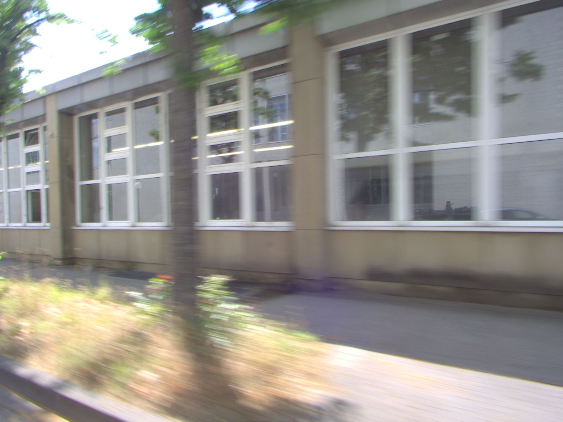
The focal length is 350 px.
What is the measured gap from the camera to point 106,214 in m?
9.24

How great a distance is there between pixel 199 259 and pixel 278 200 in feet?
35.2

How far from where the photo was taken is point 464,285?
17.3 feet

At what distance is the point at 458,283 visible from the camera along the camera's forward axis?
5.32m

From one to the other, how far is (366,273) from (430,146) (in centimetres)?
222

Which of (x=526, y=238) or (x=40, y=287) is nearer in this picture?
(x=526, y=238)

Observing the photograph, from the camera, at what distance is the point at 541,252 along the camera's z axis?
4882 mm

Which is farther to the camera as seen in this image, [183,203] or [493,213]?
[493,213]

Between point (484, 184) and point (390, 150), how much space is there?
1452 millimetres

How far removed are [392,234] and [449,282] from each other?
107cm

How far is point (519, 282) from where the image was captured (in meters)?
4.99

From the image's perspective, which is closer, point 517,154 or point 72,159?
point 517,154

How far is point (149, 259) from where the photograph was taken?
8242mm

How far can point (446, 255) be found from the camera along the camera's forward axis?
212 inches

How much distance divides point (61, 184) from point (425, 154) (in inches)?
364

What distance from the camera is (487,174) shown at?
524 centimetres

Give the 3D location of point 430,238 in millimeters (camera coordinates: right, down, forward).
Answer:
(2285, 411, 5479)

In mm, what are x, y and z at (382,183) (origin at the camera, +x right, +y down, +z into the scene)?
(2202, -581, 7746)

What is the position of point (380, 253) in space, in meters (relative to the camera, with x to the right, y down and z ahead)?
(1.62, 0.67, 5.82)

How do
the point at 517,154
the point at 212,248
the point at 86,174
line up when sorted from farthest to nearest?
the point at 86,174 > the point at 212,248 > the point at 517,154

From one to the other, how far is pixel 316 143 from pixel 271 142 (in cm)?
841

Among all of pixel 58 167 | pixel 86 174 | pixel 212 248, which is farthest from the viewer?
pixel 86 174

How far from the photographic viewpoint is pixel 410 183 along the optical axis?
5743 mm
